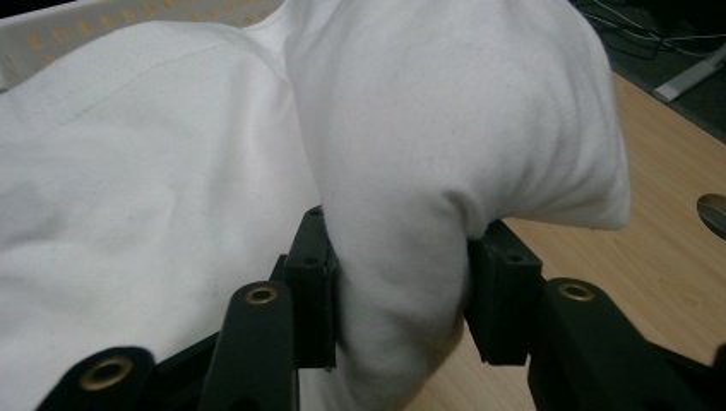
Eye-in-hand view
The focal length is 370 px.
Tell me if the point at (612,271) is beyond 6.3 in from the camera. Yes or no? Yes.
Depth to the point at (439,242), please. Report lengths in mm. 72 mm.
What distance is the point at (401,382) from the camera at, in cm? 8.7 cm.
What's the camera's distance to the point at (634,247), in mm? 288 mm.
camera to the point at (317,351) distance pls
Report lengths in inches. 3.0 in.
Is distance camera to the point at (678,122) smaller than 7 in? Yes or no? No.
